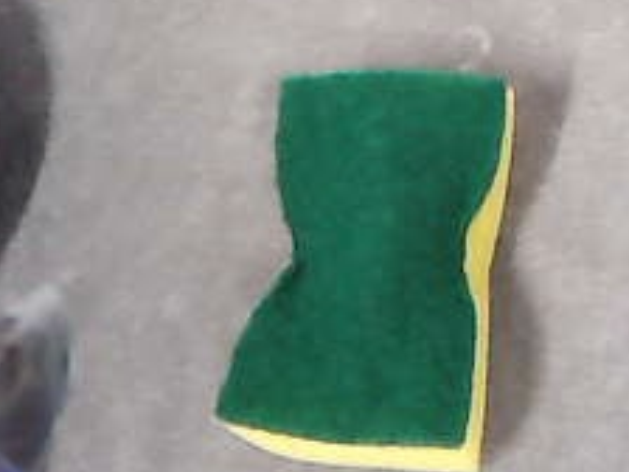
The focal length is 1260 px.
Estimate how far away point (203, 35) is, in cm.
40.9
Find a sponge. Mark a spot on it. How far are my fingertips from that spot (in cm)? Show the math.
Where the fingertips would meet: pixel (492, 333), depth ≈ 13.4 cm
Sponge: pixel (363, 358), depth ≈ 31.3 cm
Forward = object depth - fingertip depth = 31.3 - 13.4 = 17.9 cm
Right of the fingertips ≈ -3.2 cm
Down from the fingertips ≈ 4.1 cm
Total distance = √(forward² + right² + down²) = √(17.9² + (-3.2)² + 4.1²) = 18.6 cm
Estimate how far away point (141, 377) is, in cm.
36.3
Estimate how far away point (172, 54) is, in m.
0.41
